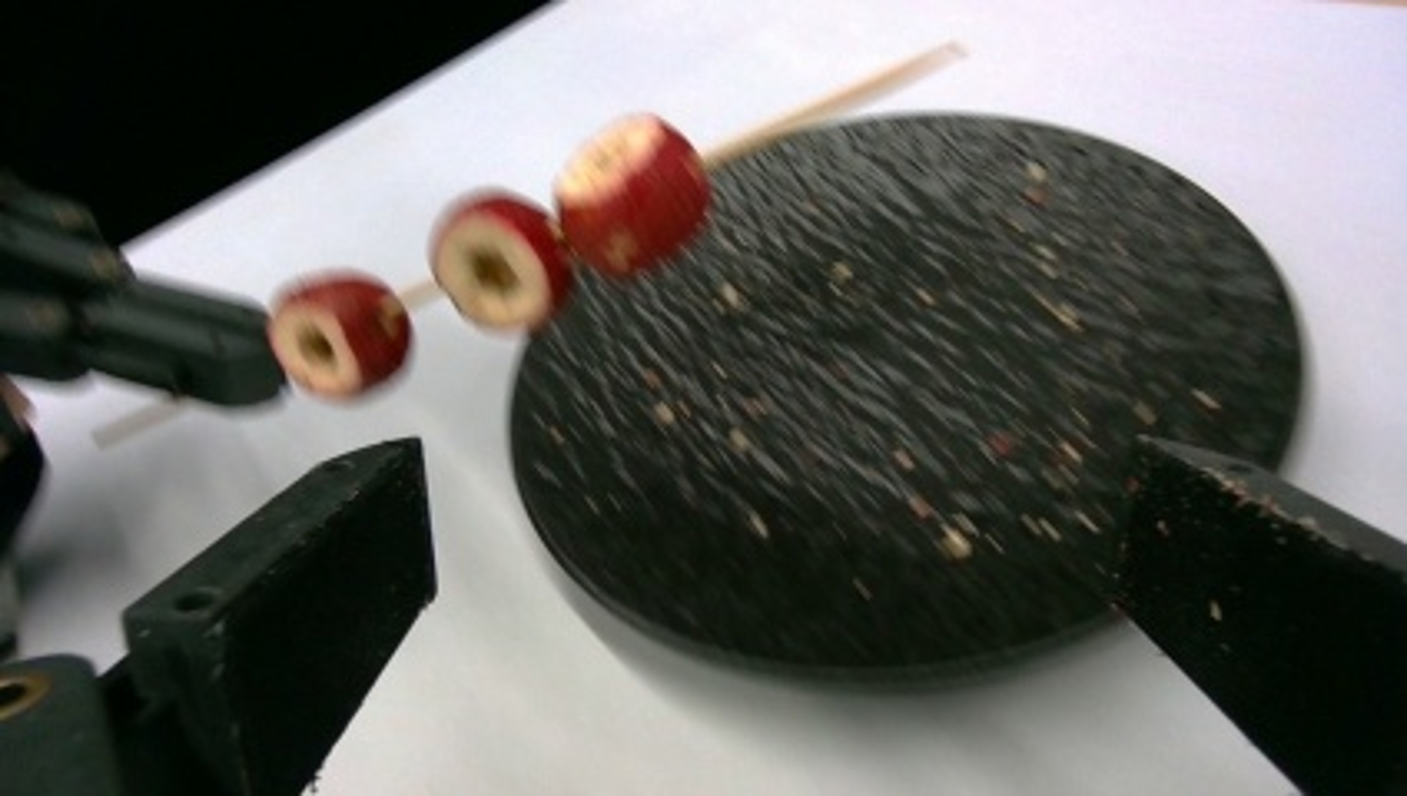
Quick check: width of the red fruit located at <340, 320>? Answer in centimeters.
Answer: 3.1
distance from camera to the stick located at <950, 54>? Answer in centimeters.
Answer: 32.7
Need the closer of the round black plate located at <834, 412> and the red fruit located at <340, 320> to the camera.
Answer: red fruit
